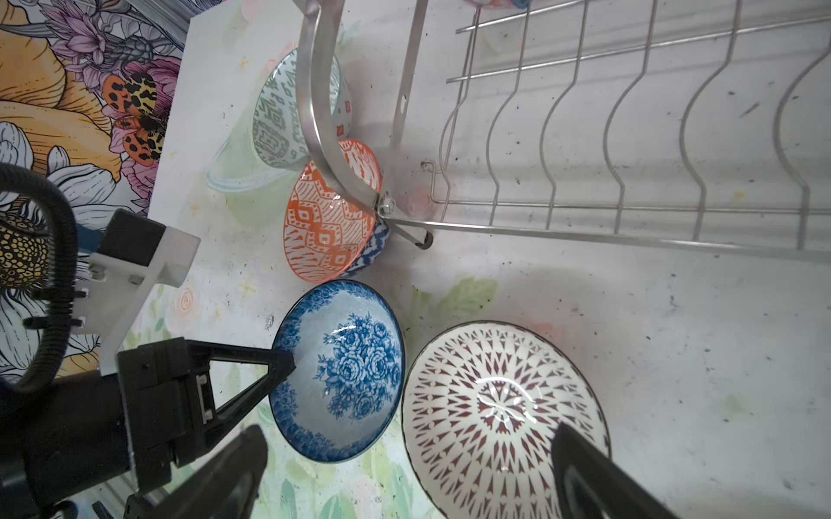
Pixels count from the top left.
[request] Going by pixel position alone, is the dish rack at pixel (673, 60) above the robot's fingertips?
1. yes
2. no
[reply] 1
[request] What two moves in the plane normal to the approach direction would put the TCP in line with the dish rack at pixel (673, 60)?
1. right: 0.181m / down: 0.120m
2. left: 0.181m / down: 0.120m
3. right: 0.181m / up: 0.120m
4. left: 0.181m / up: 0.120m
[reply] 3
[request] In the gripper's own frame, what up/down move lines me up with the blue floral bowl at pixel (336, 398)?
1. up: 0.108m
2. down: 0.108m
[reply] 2
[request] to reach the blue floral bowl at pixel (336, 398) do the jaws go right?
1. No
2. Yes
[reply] 1
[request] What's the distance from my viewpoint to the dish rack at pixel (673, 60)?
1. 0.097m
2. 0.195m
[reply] 2
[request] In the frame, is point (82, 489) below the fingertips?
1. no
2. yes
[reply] 2
